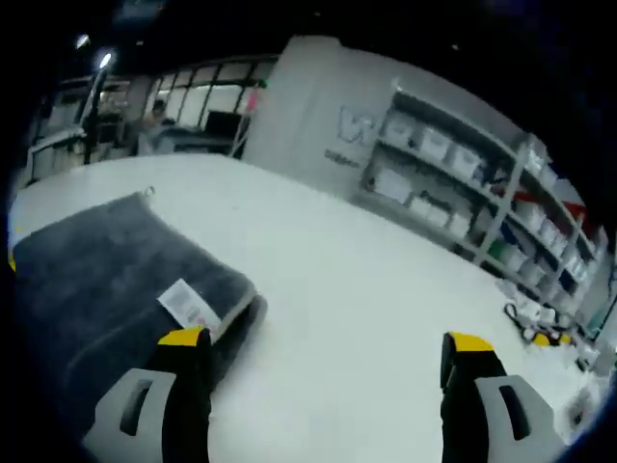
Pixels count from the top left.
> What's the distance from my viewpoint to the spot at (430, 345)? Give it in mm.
224
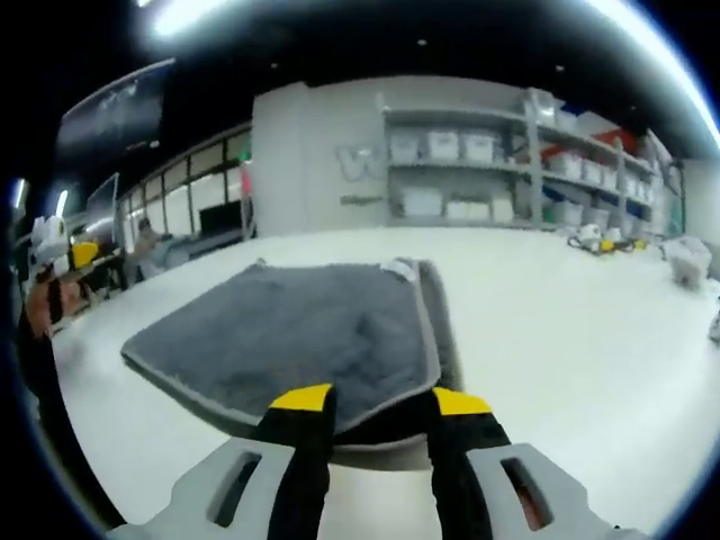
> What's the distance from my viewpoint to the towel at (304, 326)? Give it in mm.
224
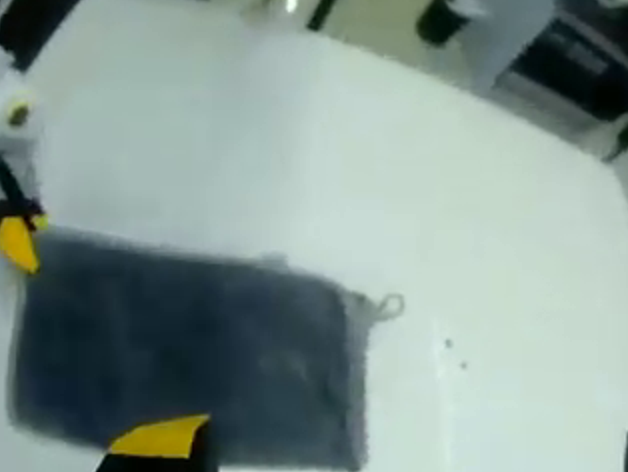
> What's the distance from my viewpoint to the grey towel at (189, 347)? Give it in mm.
349
